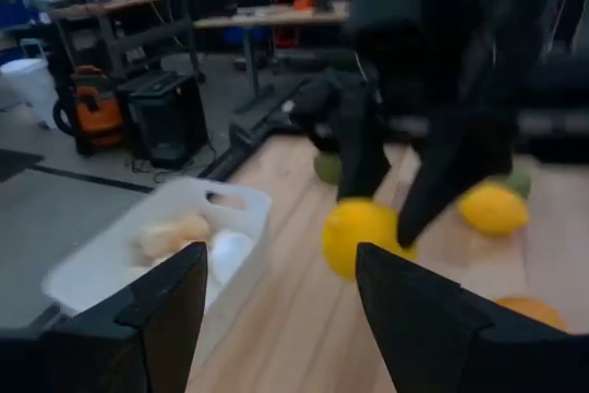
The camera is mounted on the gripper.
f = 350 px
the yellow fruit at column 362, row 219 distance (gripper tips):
0.106 m
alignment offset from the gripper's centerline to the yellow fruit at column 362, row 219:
right by 0.051 m, down by 0.024 m
